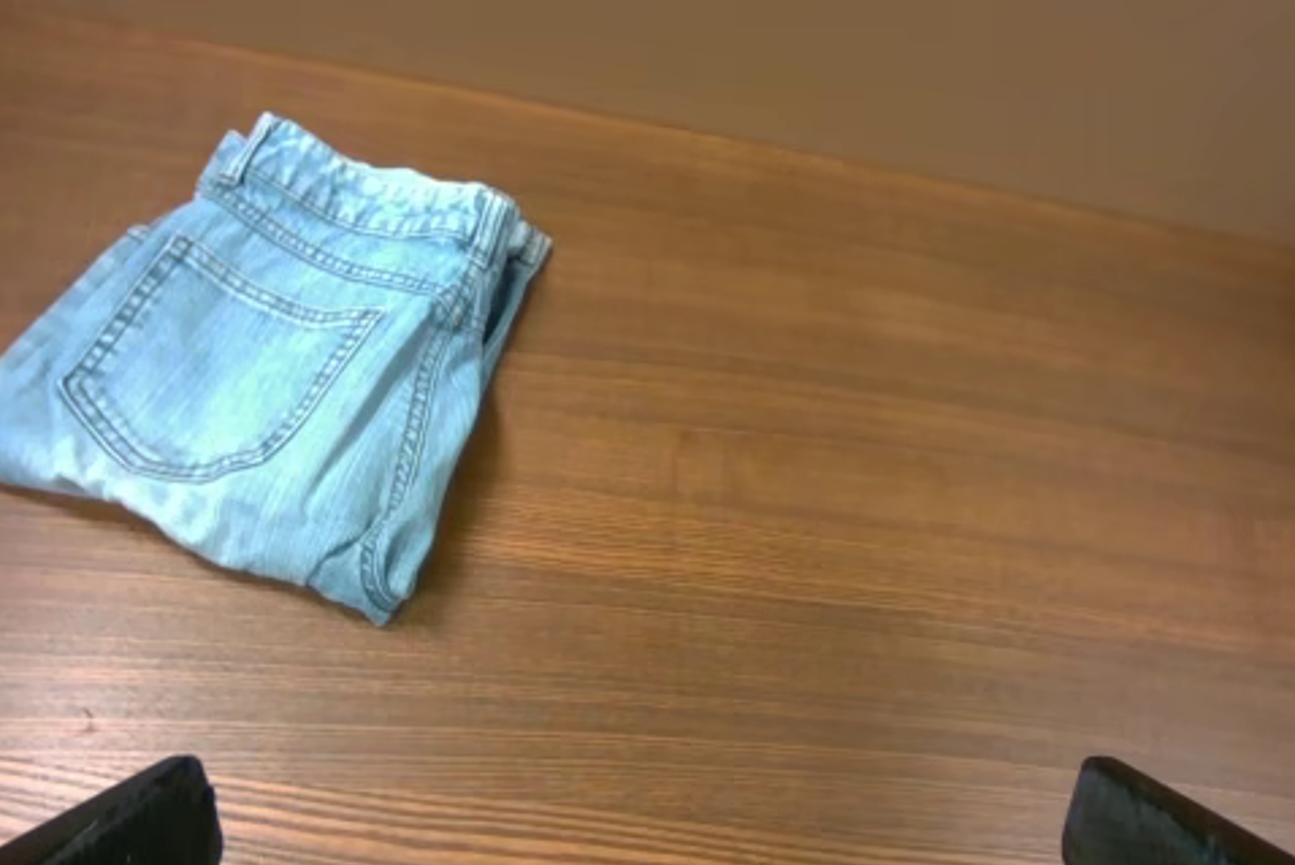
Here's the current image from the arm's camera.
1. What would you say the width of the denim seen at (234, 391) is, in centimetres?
22.2 centimetres.
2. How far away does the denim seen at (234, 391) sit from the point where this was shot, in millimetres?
442 millimetres.
